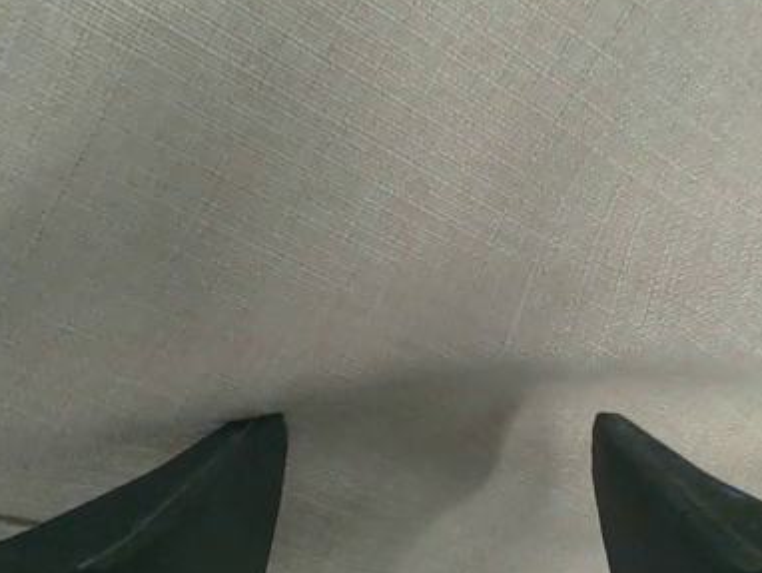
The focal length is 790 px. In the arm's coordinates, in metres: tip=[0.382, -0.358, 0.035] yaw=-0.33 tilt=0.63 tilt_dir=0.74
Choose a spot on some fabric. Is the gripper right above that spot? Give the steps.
Fabric: pixel (445, 154)
Where the gripper would land: (415, 402)
Offset right in the picture ≈ 0.006 m
Offset up in the picture ≈ 0.050 m
Picture right, in the arm's axes = (cos(yaw), sin(yaw)) = (cos(-0.33), sin(-0.33)) = (0.946, -0.324)
Picture up, in the arm's axes = (-sin(yaw), cos(yaw)) = (0.324, 0.946)
Move = offset right * picture right + offset up * picture up = 0.006 * (0.946, -0.324) + 0.050 * (0.324, 0.946) = (0.022, 0.045) m
Target = tip + move = (0.382, -0.358) + (0.022, 0.045) = (0.404, -0.313) m
Length of the move = sqrt(0.022^2 + 0.045^2) = 0.050 m
Lined up (within 0.02 m)? 0.050 >= 0.02, so no
